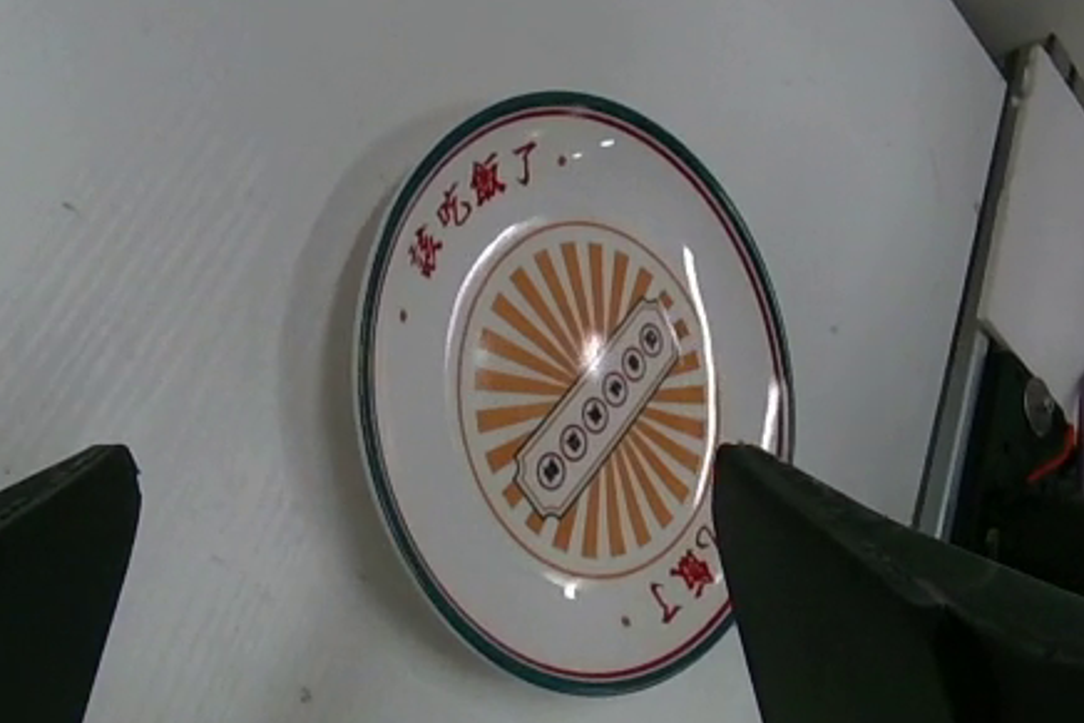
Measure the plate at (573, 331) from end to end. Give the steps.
Physical size ~ 17.2 cm
Opposite edges: (574, 93), (574, 691)
Apparent size = 691 - 93 = 598 px
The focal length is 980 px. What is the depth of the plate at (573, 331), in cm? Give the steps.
Distance from the camera = focal length * physical size / apparent size = 980 * 17.2 / 598 = 28.2 cm
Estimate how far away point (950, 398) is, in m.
0.448
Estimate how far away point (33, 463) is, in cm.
20.2
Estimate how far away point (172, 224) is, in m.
0.225
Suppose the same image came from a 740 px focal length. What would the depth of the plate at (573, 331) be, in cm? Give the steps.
Distance from the camera = focal length * physical size / apparent size = 740 * 17.2 / 598 = 21.3 cm
